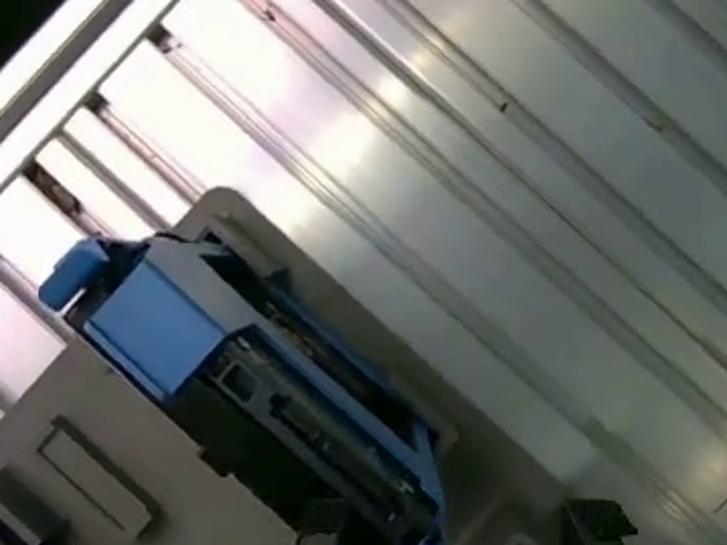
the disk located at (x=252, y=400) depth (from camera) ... 19.4 centimetres
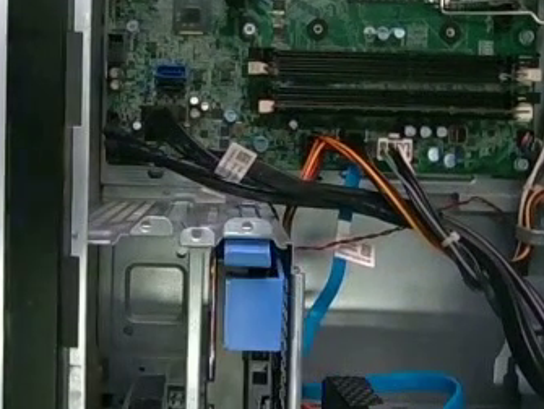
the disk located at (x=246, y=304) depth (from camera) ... 23.5 centimetres
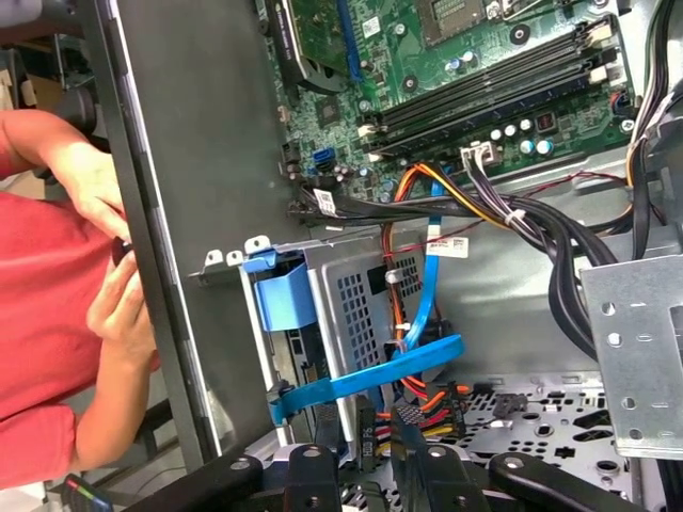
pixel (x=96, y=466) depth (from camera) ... 65.4 centimetres
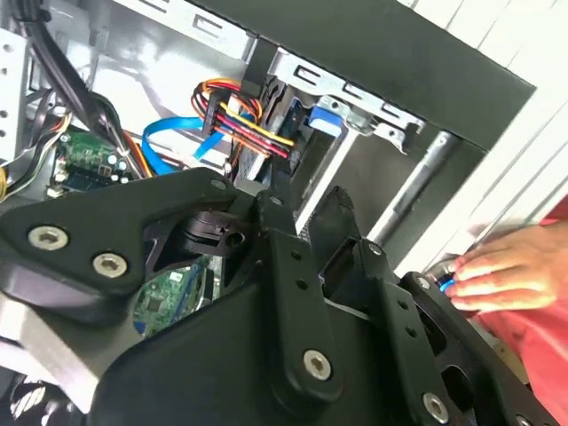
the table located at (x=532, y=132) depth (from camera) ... 37.3 centimetres
